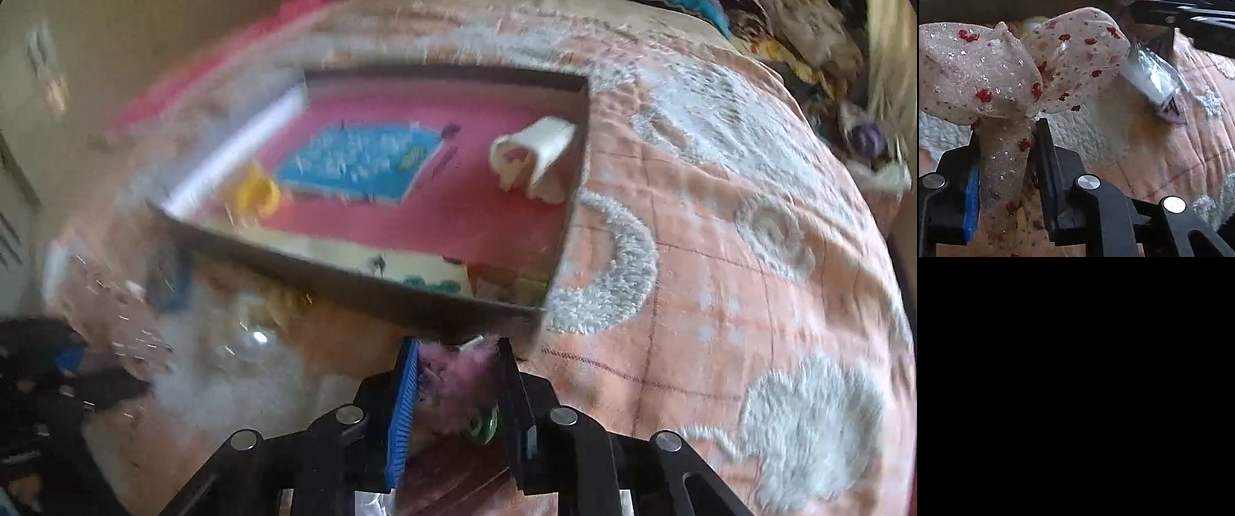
What is the range offset of the spot at pixel <1204, 179> behind the spot at pixel <996, 156>?
=> 11.2 centimeters.
What is the range offset of the spot at pixel <1210, 77> behind the spot at pixel <1000, 80>?
=> 17.0 centimeters.
What is the range offset of the spot at pixel <1180, 26> behind the spot at pixel <1104, 71>?
=> 6.7 centimeters.
For the log: distance between the spot at pixel <1000, 80> and the spot at pixel <1104, 71>?
=> 4.2 centimeters.
Please compute the straight-line distance between the spot at pixel <996, 156> and the spot at pixel <1180, 26>.
=> 15.0 centimeters.
What depth would a depth sensor at the camera report for the spot at pixel <1039, 96>?
=> 9.7 centimeters.
need distance the spot at pixel <1210, 77> to the spot at pixel <1039, 96>
=> 22.3 centimeters.
